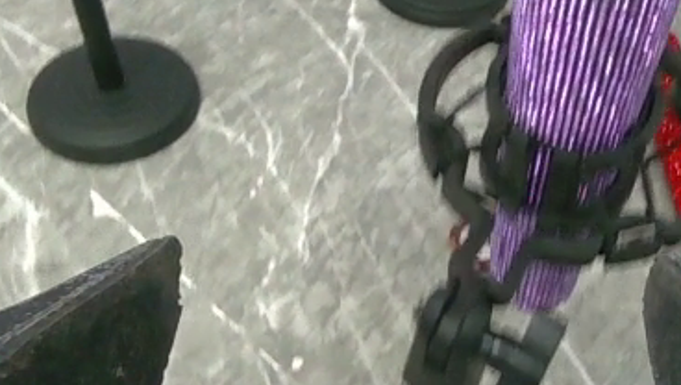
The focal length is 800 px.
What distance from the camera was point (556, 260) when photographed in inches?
8.72

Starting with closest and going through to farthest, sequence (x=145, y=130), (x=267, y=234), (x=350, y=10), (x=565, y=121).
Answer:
(x=565, y=121)
(x=267, y=234)
(x=145, y=130)
(x=350, y=10)

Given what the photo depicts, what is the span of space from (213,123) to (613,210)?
1.223 ft

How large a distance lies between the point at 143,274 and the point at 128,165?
0.41 metres

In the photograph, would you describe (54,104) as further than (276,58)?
No

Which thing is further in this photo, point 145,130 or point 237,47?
point 237,47

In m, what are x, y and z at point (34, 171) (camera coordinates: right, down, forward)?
(-0.189, -0.014, 0.528)

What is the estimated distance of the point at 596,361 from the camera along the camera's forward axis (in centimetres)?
44.0

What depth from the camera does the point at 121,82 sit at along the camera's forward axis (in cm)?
54.9

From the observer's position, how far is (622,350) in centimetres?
44.4

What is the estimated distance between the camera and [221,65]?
23.13 inches

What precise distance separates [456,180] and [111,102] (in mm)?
369

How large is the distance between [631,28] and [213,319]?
333mm

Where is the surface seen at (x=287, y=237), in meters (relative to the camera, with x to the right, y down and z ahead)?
(-0.030, 0.027, 0.496)

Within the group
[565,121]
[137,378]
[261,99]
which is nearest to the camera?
[137,378]

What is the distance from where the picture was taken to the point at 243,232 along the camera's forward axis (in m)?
0.50

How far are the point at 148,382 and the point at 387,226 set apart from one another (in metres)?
0.36

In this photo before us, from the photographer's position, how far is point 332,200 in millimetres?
513

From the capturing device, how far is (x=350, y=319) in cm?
46.0

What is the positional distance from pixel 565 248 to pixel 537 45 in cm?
6.1

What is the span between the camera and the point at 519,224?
0.741 feet

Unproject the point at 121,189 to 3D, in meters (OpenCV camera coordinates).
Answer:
(-0.134, -0.002, 0.519)
